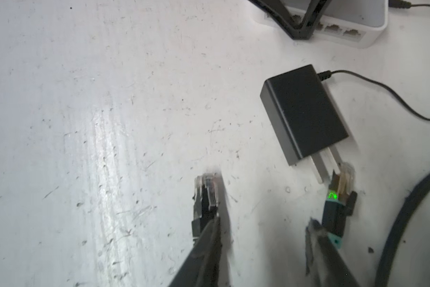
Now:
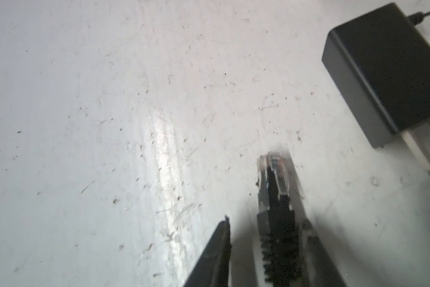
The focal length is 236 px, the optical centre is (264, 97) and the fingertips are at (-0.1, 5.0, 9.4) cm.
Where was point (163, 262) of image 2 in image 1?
[122, 252]
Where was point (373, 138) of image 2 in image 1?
[289, 159]
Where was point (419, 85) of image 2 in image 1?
[318, 127]
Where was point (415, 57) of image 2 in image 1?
[318, 107]
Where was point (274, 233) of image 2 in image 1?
[202, 235]
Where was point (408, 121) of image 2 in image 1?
[309, 151]
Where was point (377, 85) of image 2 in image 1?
[292, 125]
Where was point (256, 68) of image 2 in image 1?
[208, 97]
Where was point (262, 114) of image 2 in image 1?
[211, 135]
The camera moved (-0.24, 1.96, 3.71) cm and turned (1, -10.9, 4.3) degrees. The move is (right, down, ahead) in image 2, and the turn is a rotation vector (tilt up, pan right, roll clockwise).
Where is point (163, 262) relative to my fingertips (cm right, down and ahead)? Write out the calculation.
Same point in image 1: (122, 252)
Lens distortion: small
Corrected for the turn = (122, 252) rotated by (-1, 10.9, -4.3) degrees = (187, 252)
Disparity in x = 187 − 163 = 24 px
Pixels from centre = 187 − 264 = -77 px
Depth = (focal length × move right − pixels from centre × move ahead) / disparity = (236 × (-0.24) − (-77) × 3.71) / 24 = (-56.64 − (-285.67)) / 24 = 229.03 / 24 = 9.5 cm
Right of the camera ≈ -4.1 cm
Down from the camera ≈ 6.2 cm
From the fingertips = (right, down, depth) − fingertips = (-4.1, 6.2, 9.5) − (-0.1, 5.0, 9.4) = (-4.0, 1.2, 0.1) cm
Would the fingertips close on that exact spot? maybe
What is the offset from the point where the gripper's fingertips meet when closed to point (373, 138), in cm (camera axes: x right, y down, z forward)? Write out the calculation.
Same point in image 1: (289, 159)
Lens distortion: small
Corrected for the turn = (289, 159) rotated by (-1, 10.9, -4.3) degrees = (341, 162)
Disparity in x = 341 − 373 = -32 px
Pixels from centre = 341 − 264 = 77 px
Depth = (focal length × move right − pixels from centre × move ahead) / disparity = (236 × (-0.24) − 77 × 3.71) / (-32) = (-56.64 − 285.67) / (-32) = -342.31 / (-32) = 10.7 cm
Right of the camera ≈ 4.9 cm
Down from the camera ≈ 1.7 cm
From the fingertips = (right, down, depth) − fingertips = (4.9, 1.7, 10.7) − (-0.1, 5.0, 9.4) = (5.0, -3.3, 1.3) cm
Would the fingertips close on that exact spot? no
